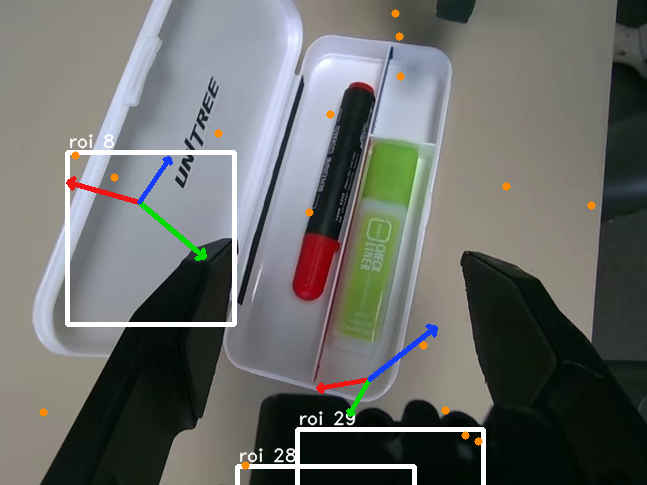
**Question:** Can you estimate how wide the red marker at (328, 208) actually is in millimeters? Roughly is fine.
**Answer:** 17 millimeters

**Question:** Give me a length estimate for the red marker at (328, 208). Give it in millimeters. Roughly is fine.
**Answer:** 121 millimeters

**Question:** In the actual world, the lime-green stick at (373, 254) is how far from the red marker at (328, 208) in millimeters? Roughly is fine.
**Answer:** 32 millimeters

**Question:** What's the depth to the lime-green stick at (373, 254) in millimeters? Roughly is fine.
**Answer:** 196 millimeters

